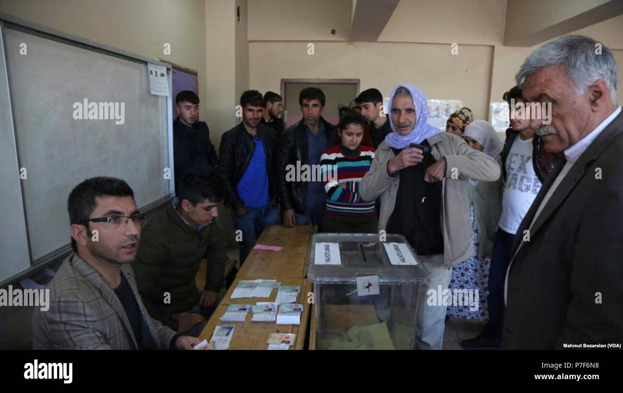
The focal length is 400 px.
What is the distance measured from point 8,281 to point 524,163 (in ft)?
8.20

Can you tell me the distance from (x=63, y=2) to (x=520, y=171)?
248 cm

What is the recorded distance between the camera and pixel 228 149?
3100mm

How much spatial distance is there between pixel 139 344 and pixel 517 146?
2215 mm

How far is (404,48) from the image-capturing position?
5.37 metres

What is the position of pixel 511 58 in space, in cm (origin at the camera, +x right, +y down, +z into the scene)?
(266, -184, 530)

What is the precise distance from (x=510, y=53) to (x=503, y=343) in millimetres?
5252

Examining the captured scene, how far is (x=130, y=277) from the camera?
139 centimetres

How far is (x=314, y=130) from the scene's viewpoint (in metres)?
3.07

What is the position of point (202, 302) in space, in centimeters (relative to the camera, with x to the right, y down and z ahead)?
(-60, 58, 217)

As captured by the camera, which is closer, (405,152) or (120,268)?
(120,268)

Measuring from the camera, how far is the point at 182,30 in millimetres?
3541

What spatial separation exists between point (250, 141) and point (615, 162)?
262 cm

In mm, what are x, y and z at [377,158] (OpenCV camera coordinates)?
(339, -196, 2033)

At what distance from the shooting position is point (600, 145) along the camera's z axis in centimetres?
83

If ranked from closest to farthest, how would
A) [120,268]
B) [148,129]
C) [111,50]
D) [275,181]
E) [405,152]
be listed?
1. [120,268]
2. [405,152]
3. [111,50]
4. [148,129]
5. [275,181]

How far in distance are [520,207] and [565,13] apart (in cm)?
289

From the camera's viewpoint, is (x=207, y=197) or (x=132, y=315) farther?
(x=207, y=197)

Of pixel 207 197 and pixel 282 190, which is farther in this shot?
pixel 282 190

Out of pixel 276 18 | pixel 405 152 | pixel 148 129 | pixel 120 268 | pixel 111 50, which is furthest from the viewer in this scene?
pixel 276 18

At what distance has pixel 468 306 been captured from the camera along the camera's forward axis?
117 inches

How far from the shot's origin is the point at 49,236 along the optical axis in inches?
66.8

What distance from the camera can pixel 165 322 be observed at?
6.12ft
